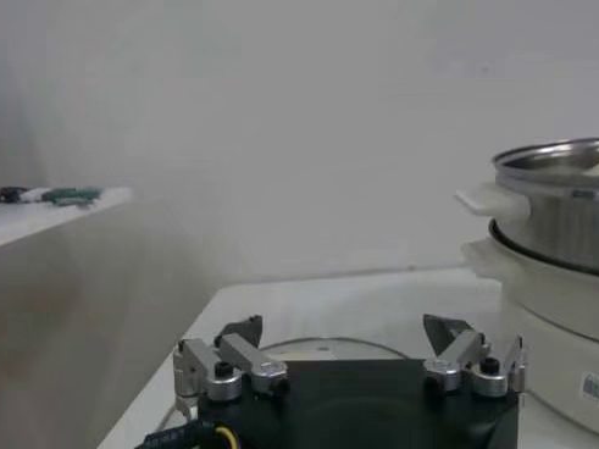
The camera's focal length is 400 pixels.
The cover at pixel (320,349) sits 491 mm from the camera.
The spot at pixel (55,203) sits 530 mm from the camera.
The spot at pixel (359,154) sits 666 mm from the camera.
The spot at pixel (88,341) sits 833 mm from the camera.
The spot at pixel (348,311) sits 591 mm from the camera.
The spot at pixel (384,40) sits 614 mm from the camera.
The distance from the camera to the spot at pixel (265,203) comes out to 710 mm.
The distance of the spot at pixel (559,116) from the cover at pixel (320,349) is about 518 mm.
